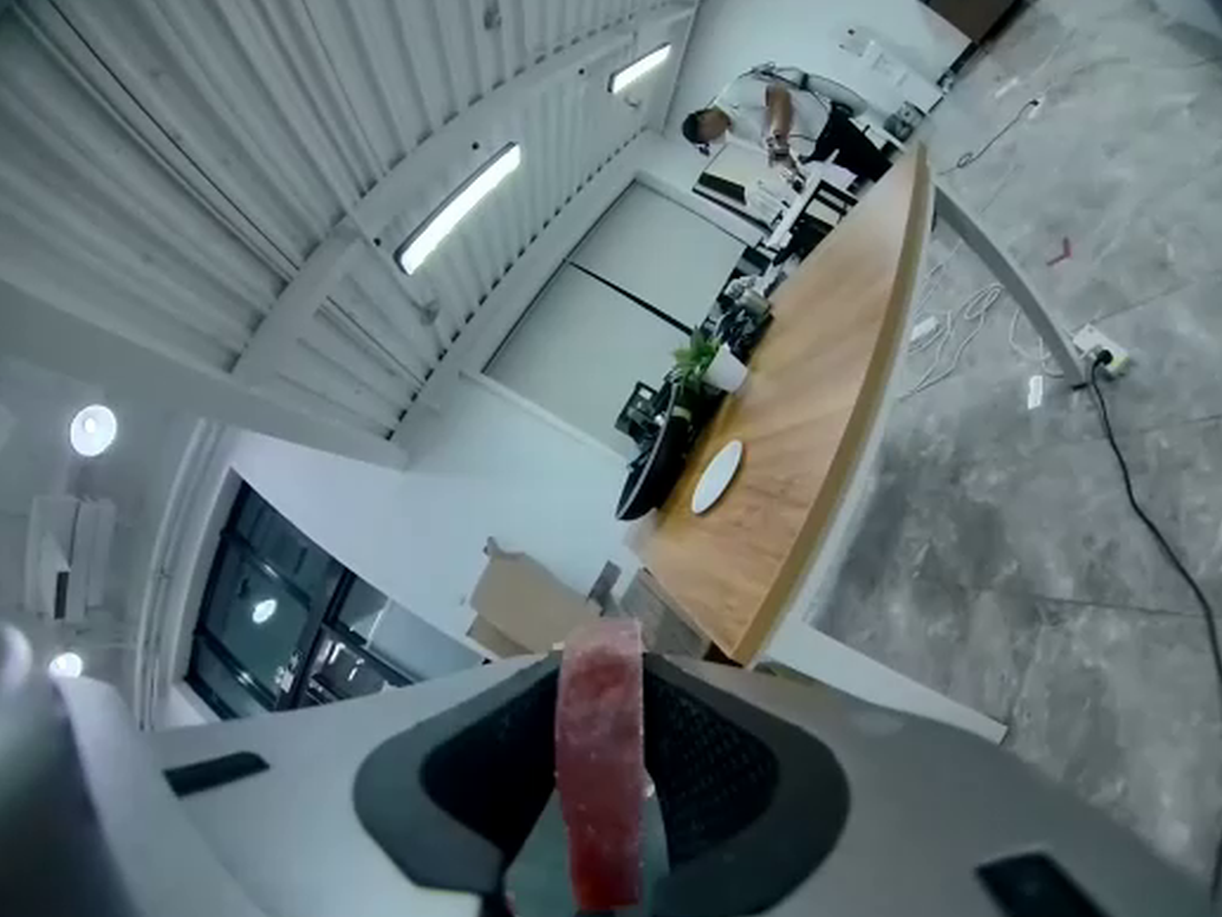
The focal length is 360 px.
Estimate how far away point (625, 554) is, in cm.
355.1
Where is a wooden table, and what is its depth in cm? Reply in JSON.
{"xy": [826, 440], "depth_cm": 38.3}
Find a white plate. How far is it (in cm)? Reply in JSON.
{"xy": [717, 478], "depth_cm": 67.2}
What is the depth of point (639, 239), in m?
3.98
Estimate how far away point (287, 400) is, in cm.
182.6
